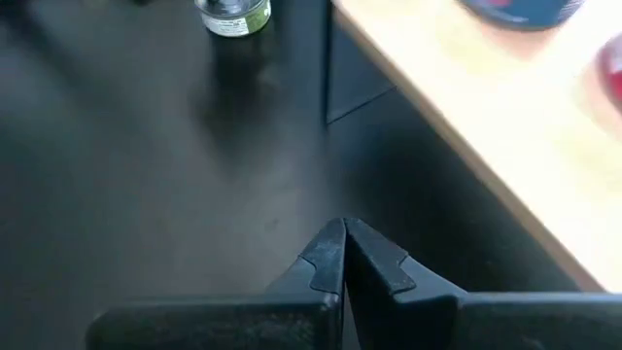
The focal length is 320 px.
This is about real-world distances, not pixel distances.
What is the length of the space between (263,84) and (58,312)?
281mm

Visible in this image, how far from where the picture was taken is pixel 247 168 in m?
0.31

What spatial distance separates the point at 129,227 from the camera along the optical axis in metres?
0.29

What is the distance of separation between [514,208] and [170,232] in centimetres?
26.7

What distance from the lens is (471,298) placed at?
0.04m

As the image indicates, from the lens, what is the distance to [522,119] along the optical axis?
154 millimetres

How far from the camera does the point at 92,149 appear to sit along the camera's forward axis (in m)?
0.32

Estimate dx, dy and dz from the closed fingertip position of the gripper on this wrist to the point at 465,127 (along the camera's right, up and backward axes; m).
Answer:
(0.062, 0.042, -0.043)

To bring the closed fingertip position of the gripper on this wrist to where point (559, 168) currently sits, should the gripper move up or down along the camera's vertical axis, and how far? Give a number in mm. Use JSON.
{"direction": "up", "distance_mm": 22}

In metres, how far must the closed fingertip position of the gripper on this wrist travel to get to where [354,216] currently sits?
0.18

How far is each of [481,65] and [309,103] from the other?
195 millimetres

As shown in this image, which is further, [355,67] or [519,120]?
[355,67]

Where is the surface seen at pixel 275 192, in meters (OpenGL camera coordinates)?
(-0.039, -0.017, -0.298)

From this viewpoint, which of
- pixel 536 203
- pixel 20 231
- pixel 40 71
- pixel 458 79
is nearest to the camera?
pixel 536 203

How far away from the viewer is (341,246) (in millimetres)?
79

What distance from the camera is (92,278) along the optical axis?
0.27m

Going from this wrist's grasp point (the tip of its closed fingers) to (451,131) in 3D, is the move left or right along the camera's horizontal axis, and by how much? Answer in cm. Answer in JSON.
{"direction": "right", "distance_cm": 5.6}

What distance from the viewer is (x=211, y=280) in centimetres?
26.8

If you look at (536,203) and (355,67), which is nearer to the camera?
(536,203)

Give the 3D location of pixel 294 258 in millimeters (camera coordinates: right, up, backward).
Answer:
(-19, -72, -275)

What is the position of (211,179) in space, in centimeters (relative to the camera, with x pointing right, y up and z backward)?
(-10.2, -0.4, -30.4)

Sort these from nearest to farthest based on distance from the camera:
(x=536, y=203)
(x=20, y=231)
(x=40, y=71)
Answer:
(x=536, y=203), (x=20, y=231), (x=40, y=71)

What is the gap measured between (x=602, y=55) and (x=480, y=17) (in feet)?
0.22

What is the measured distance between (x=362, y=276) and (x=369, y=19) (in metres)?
0.15

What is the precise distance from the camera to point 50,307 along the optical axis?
10.30 inches

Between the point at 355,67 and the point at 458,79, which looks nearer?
the point at 458,79

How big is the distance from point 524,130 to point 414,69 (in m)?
0.06
